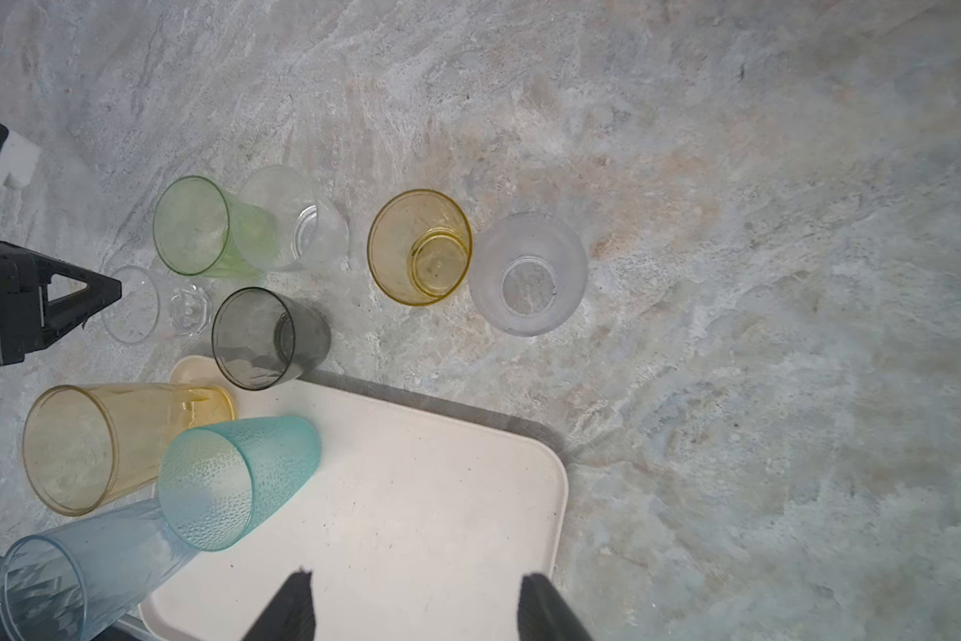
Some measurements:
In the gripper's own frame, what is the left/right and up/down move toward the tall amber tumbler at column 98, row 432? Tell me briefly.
It's 22.2 centimeters left and 9.4 centimeters down.

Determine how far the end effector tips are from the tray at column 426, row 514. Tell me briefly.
That's about 30.1 centimeters.

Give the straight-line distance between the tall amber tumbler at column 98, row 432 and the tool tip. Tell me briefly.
My estimate: 30.0 centimeters.

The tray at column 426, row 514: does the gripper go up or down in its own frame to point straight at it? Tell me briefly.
It's down in the gripper's frame.

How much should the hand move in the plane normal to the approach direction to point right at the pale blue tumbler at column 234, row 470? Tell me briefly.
Move 12.9 centimeters left and 11.4 centimeters down.

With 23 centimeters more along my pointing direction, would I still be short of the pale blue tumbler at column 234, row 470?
No.

